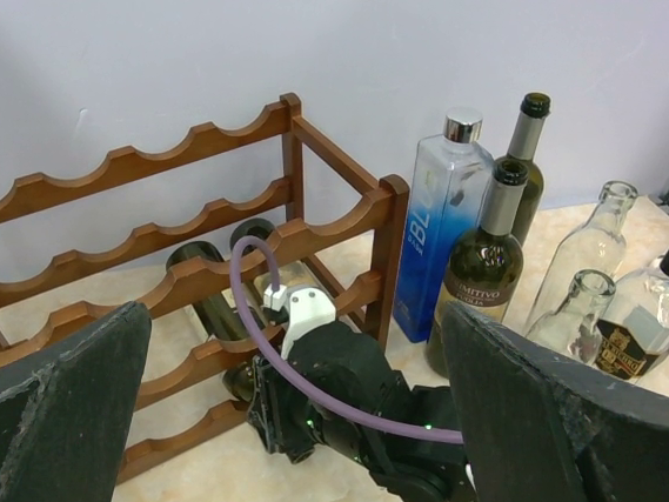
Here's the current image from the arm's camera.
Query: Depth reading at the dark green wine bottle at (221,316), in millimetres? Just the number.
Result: 571
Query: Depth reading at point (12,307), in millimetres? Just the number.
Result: 684
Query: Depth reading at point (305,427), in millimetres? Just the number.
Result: 454
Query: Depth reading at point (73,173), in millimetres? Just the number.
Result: 661
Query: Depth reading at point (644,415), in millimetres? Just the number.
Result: 73
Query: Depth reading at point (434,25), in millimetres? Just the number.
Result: 656
